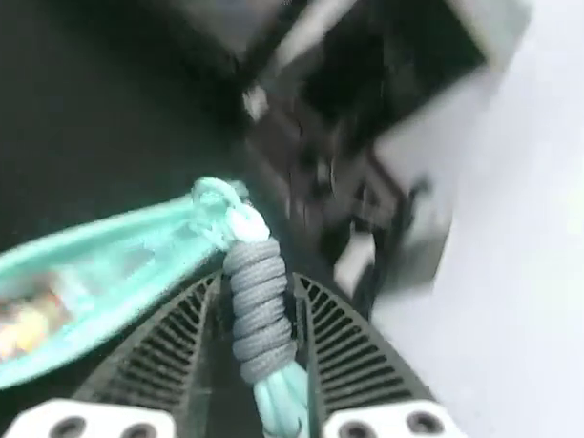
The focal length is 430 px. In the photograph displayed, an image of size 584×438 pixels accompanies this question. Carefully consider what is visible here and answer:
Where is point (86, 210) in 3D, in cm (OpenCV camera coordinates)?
(-17.8, -0.7, 37.5)

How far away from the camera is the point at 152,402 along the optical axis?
0.262ft

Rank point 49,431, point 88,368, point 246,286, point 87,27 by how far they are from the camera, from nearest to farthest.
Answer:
point 49,431 → point 246,286 → point 88,368 → point 87,27

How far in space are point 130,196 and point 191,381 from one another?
1.152 feet

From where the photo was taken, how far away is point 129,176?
413 mm

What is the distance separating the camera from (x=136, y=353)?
0.294ft

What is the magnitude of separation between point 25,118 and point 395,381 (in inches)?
15.67

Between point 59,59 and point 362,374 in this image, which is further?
point 59,59

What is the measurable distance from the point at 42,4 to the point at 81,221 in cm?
23.5

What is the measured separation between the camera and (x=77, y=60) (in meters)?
0.427

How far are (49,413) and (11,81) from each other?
39.9 centimetres

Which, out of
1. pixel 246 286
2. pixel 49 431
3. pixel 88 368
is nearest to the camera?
pixel 49 431

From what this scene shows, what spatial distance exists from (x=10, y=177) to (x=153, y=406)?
342 millimetres

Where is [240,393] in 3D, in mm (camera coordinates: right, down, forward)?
(-47, 159, 398)

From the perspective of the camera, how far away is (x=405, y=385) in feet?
0.278

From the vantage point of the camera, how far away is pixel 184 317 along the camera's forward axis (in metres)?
0.102

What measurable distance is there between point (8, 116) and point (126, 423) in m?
0.382

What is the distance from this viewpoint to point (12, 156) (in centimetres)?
35.4

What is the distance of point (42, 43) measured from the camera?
0.410 meters

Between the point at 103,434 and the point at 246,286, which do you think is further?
the point at 246,286

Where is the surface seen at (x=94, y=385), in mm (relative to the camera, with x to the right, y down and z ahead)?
(-37, 31, 82)

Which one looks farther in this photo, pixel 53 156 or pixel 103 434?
pixel 53 156

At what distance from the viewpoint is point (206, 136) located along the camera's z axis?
0.490 meters
